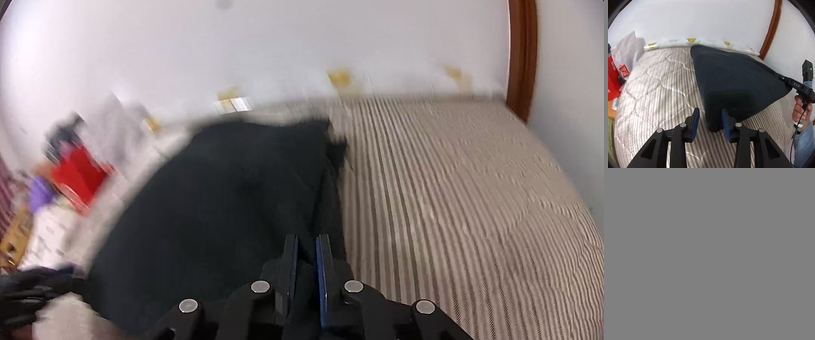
Question: If you measured straight from pixel (684, 80) to pixel (677, 51) with a ruler, what would you get?
Answer: approximately 9.0 in

Question: If you measured straight from pixel (708, 85) to pixel (662, 74) with a ruler, what would you get?
Answer: approximately 7.4 in

Question: If you measured straight from pixel (648, 44) to pixel (671, 78) with a ruler, what would you get?
Answer: approximately 14.1 in

Question: depth of pixel (676, 74)
Answer: approximately 9.5 in

Question: Compared with pixel (684, 80), is pixel (648, 44) closer to the camera?
Answer: nope

